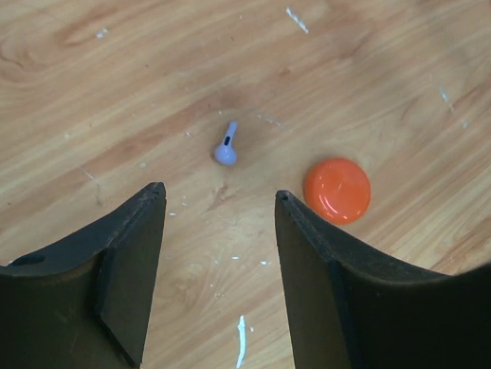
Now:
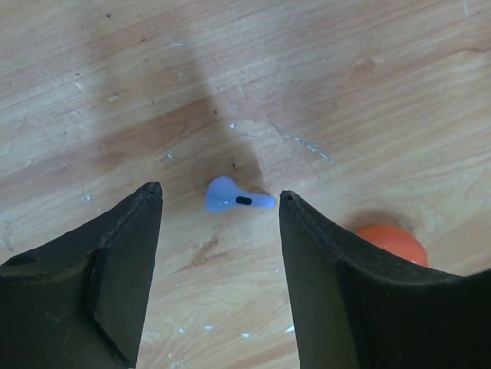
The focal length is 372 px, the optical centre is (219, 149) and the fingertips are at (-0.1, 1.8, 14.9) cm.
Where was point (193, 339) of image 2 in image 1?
[226, 268]
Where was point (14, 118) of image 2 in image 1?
[102, 121]
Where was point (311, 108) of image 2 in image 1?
[262, 97]
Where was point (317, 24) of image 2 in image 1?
[251, 55]
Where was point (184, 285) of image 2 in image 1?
[211, 222]
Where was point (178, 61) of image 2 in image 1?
[184, 82]
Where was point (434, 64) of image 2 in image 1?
[322, 66]
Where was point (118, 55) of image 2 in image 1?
[153, 83]
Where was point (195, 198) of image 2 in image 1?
[208, 157]
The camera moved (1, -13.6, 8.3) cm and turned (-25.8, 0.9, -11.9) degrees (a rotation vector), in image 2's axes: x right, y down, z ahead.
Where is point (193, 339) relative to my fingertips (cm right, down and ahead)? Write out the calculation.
Same point in image 1: (226, 268)
Lens distortion: small
With the camera's turn undone = (226, 268) rotated by (25.8, -0.9, 11.9) degrees = (213, 96)
Parallax in y = 96 - 339 = -243 px
Pixels from centre = 96 - 149 = -53 px
Depth = (focal length * move down - pixels from centre * move ahead) / parallax = (372 * (-13.6) - (-53) * 8.3) / (-243) = (-5059.2 - (-439.9)) / (-243) = -4619.3 / (-243) = 19.0 cm
Right of the camera = (x - centre x) * depth / focal length = (193 - 219) * 19.0 / 372 = -1.3 cm
Down from the camera = (y - centre y) * depth / focal length = (339 - 149) * 19.0 / 372 = 9.7 cm
Offset = (right, down, depth) - fingertips = (-1.3, 9.7, 19.0) - (-0.1, 1.8, 14.9) = (-1.2, 7.9, 4.1) cm
Between the fingers? no
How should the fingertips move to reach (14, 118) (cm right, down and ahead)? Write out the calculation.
Same point in image 1: (102, 121)
Lens distortion: small
With the camera's turn undone = (102, 121) rotated by (25.8, -0.9, 11.9) degrees = (104, -97)
Parallax in y = -97 - 118 = -215 px
Pixels from centre = -97 - 149 = -246 px
Depth = (focal length * move down - pixels from centre * move ahead) / parallax = (372 * (-13.6) - (-246) * 8.3) / (-215) = (-5059.2 - (-2041.8)) / (-215) = -3017.4 / (-215) = 14.0 cm
Right of the camera = (x - centre x) * depth / focal length = (14 - 219) * 14.0 / 372 = -7.7 cm
Down from the camera = (y - centre y) * depth / focal length = (118 - 149) * 14.0 / 372 = -1.2 cm
Offset = (right, down, depth) - fingertips = (-7.7, -1.2, 14.0) - (-0.1, 1.8, 14.9) = (-7.6, -3.0, -0.9) cm
Between the fingers? no
